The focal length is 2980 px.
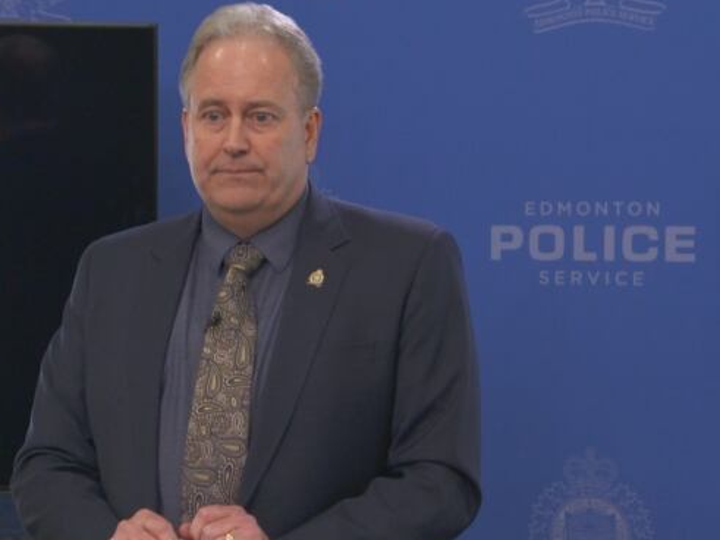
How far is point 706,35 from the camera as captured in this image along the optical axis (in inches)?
248

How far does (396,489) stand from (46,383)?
0.73 metres

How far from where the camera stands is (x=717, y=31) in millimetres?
6303

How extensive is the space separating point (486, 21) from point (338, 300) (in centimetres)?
182

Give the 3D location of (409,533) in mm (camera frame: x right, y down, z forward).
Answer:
(78, 412, 4656)

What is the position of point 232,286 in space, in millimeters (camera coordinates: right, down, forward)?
(-212, 28, 4950)

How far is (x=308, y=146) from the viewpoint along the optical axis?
498cm

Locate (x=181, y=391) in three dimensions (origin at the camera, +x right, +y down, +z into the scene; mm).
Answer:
(-293, 198, 4874)

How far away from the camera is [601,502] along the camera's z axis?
21.5 ft

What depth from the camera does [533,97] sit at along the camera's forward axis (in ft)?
21.4

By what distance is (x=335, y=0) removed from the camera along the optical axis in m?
6.69

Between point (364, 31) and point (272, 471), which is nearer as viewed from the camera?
point (272, 471)

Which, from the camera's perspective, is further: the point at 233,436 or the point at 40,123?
the point at 40,123

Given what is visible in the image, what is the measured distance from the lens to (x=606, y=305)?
21.3ft

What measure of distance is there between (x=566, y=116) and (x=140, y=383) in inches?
74.4

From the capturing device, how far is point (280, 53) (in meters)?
4.79

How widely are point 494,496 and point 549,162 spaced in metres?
0.76

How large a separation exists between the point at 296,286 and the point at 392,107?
1.81 meters

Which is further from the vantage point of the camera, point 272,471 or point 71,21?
point 71,21

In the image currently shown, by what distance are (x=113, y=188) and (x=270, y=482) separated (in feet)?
6.00

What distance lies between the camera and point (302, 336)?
4835 mm
